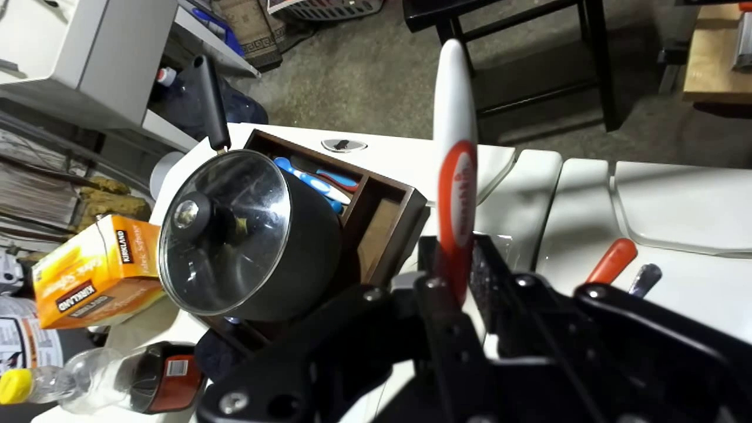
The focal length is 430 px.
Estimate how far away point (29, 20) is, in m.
1.595
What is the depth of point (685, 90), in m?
0.594
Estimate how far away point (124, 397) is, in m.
0.607
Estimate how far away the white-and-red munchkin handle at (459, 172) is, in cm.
15.4
